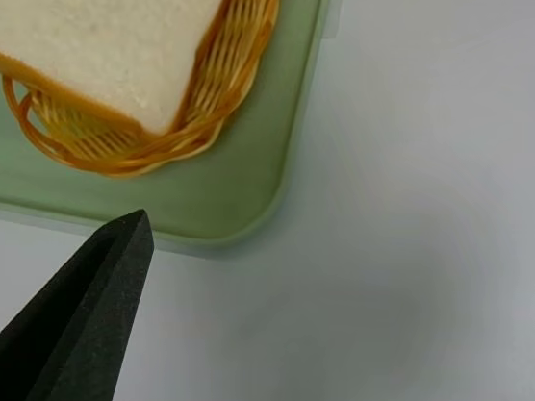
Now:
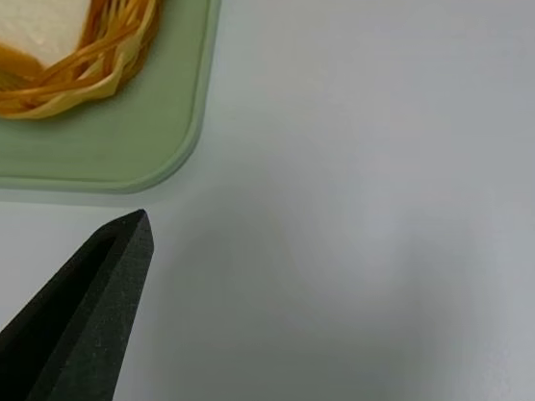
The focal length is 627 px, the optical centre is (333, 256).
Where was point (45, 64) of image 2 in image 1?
[147, 128]
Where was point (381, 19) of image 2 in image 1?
[478, 90]
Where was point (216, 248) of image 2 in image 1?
[293, 310]
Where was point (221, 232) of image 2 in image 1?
[299, 294]
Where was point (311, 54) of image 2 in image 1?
[404, 120]
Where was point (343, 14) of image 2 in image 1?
[441, 81]
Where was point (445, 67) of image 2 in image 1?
out of view
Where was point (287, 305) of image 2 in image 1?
[356, 375]
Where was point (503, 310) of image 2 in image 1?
out of view
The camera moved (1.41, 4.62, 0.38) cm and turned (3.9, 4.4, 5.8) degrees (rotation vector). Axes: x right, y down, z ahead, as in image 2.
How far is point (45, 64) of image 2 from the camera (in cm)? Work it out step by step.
Same point in image 1: (147, 128)
Lens distortion: small
Without the rotation = (147, 128) rotated by (-3.9, -4.4, -5.8) degrees = (85, 191)
Parallax in y = 191 - 64 = 127 px
Pixels from centre = 191 - 256 = -65 px
Depth = (focal length * move down - pixels from centre * move ahead) / parallax = (627 * 4.62 - (-65) * 0.38) / 127 = (2896.74 - (-24.7)) / 127 = 2921.44 / 127 = 23.0 cm
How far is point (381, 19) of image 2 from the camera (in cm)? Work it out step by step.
Same point in image 1: (478, 90)
Lens distortion: small
Without the rotation = (478, 90) rotated by (-3.9, -4.4, -5.8) degrees = (411, 126)
Parallax in y = 126 - 19 = 107 px
Pixels from centre = 126 - 256 = -130 px
Depth = (focal length * move down - pixels from centre * move ahead) / parallax = (627 * 4.62 - (-130) * 0.38) / 107 = (2896.74 - (-49.4)) / 107 = 2946.14 / 107 = 27.5 cm
